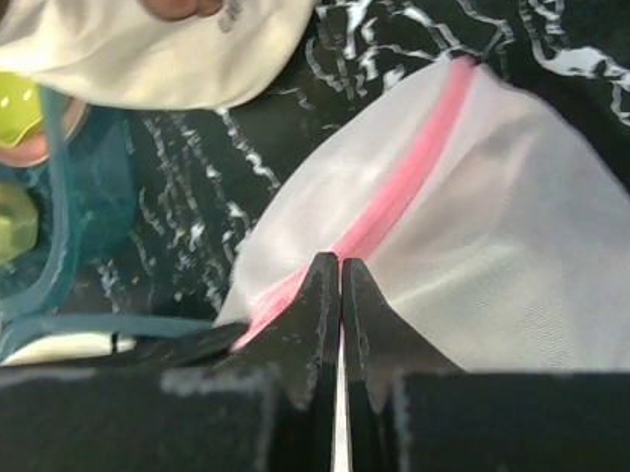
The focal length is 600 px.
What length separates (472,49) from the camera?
1.035 ft

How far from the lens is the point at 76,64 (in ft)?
1.011

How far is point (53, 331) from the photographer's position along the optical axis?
43.2 cm

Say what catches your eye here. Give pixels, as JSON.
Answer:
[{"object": "translucent white mesh laundry bag", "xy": [542, 248]}]

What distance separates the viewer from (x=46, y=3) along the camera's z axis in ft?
0.877

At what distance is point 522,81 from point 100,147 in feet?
1.125

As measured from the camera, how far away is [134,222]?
485 mm

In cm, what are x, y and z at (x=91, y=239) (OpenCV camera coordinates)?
(-17.8, 0.2, 48.8)

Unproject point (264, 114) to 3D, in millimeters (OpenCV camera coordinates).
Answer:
(-34, -82, 400)

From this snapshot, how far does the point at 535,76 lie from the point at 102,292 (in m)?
0.390

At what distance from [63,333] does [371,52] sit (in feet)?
0.946

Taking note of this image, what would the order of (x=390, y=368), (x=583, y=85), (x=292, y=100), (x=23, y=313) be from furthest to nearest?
(x=23, y=313), (x=292, y=100), (x=583, y=85), (x=390, y=368)

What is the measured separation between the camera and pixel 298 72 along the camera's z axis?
38.0 cm

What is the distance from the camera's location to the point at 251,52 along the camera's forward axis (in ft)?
1.163

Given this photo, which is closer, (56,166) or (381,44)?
(381,44)

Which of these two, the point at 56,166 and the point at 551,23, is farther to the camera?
the point at 56,166

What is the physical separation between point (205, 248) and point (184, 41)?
16.6cm

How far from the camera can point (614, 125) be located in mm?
282
